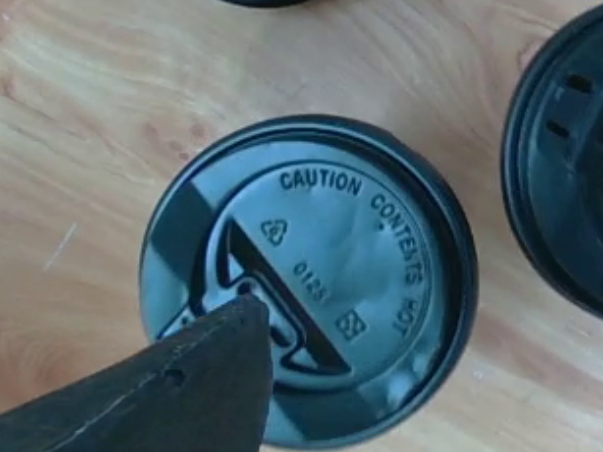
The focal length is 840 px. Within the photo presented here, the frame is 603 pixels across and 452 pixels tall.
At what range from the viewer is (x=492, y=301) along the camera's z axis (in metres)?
0.325

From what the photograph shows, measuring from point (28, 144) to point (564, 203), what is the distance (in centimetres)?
23.9

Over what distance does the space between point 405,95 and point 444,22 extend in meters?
0.032

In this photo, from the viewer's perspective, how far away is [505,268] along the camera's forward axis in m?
0.322

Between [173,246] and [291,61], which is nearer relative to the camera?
[173,246]

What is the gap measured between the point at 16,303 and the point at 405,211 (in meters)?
0.214

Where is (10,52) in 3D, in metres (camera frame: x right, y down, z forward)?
(-0.110, -0.069, 0.365)

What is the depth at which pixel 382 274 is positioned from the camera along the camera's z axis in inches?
8.51

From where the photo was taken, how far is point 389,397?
218 mm

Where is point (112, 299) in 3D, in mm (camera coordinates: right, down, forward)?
(-72, 29, 364)

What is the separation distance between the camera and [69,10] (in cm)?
35.7

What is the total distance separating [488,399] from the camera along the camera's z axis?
1.078ft

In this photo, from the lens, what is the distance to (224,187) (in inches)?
8.81

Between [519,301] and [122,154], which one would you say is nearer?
[519,301]

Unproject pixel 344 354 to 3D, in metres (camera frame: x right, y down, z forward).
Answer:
(0.012, 0.033, 0.220)

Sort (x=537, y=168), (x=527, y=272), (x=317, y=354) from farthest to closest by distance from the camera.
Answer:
(x=527, y=272) > (x=317, y=354) > (x=537, y=168)

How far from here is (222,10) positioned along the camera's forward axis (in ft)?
1.120

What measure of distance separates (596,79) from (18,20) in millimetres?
249

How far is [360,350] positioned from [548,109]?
0.256 feet

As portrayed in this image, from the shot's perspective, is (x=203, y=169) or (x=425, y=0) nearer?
(x=203, y=169)

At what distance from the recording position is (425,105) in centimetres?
32.5

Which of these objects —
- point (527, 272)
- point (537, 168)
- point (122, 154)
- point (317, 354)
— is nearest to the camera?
point (537, 168)

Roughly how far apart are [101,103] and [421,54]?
128mm
